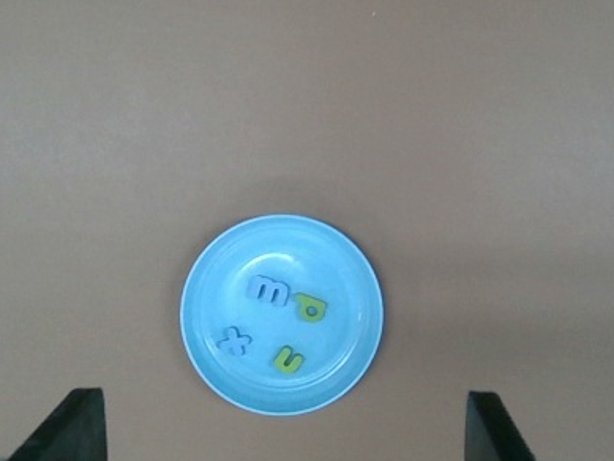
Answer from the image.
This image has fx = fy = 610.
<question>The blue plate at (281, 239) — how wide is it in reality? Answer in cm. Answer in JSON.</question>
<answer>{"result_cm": 20.2}</answer>
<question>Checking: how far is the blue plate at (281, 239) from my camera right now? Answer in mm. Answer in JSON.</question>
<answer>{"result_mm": 622}</answer>
